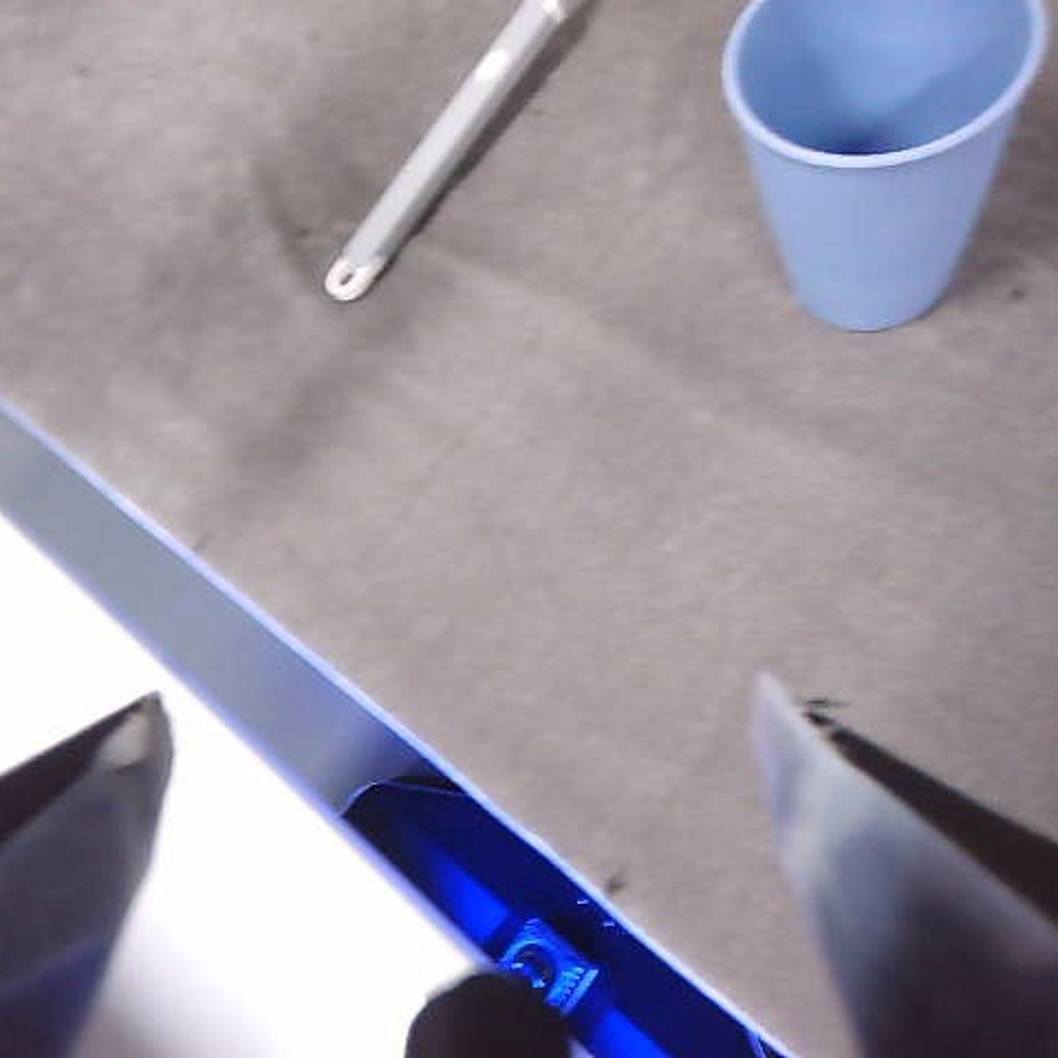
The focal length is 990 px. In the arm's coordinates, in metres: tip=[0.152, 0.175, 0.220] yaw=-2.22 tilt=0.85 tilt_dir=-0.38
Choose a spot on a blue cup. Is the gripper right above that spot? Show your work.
Blue cup: at (873, 109)
Where the gripper would land: (658, 882)
Offset right in the picture ≈ 0.095 m
Offset up in the picture ≈ 0.229 m
Picture right, in the arm's axes = (cos(yaw), sin(yaw)) = (cos(-2.22), sin(-2.22)) = (-0.605, -0.797)
Picture up, in the arm's axes = (-sin(yaw), cos(yaw)) = (0.797, -0.605)
Move = offset right × picture right + offset up × picture up = 0.095 × (-0.605, -0.797) + 0.229 × (0.797, -0.605) = (0.125, -0.214) m
New position = tip + move = (0.152, 0.175) + (0.125, -0.214) = (0.277, -0.039) m
Length of the move = √(0.125² + (-0.214)²) = 0.248 m
Lined up (within 0.02 m)? 0.248 ≥ 0.02, so no
